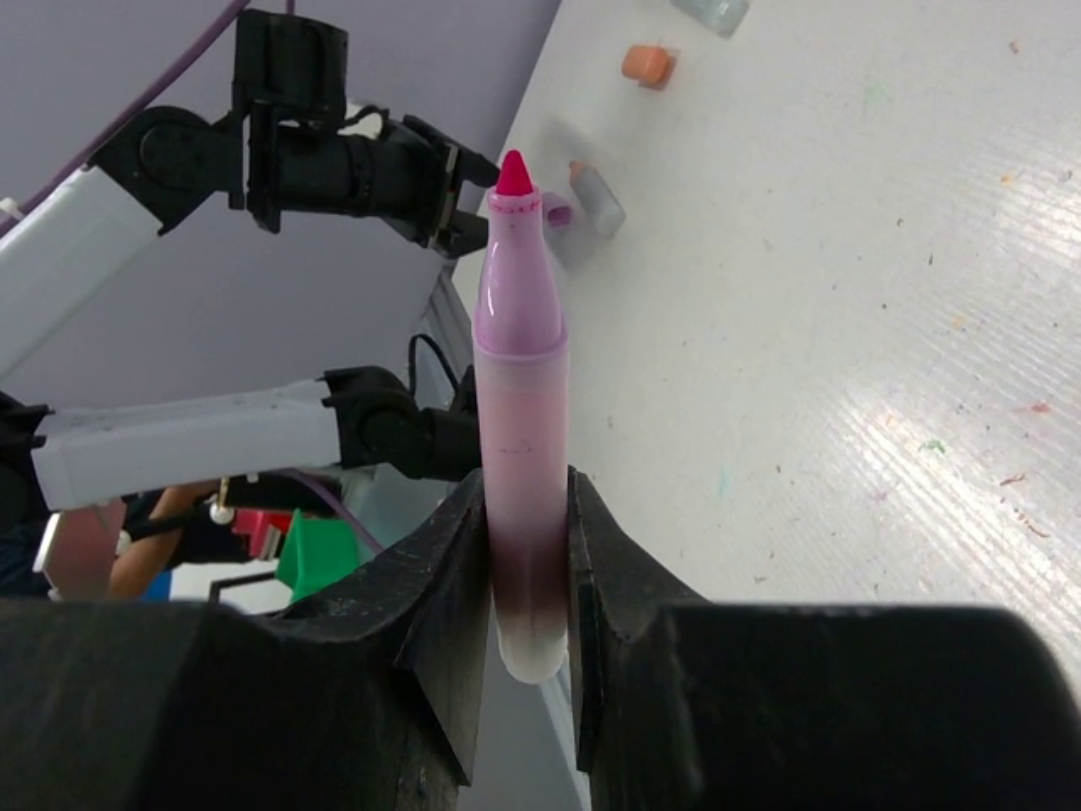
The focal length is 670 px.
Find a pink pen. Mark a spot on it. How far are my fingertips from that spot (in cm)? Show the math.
Where the fingertips would meet: pixel (529, 484), depth ≈ 14.9 cm
Pink pen: pixel (516, 362), depth ≈ 9.4 cm
Ahead = object depth − fingertip depth = 9.4 − 14.9 = -5.5 cm
Right of the fingertips ≈ 0.0 cm
Down from the fingertips ≈ -2.4 cm
Distance = √(ahead² + right² + down²) = √((-5.5)² + 0.0² + (-2.4)²) = 6.0 cm
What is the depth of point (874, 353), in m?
0.296
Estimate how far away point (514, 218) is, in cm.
8.9
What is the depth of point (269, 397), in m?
0.506
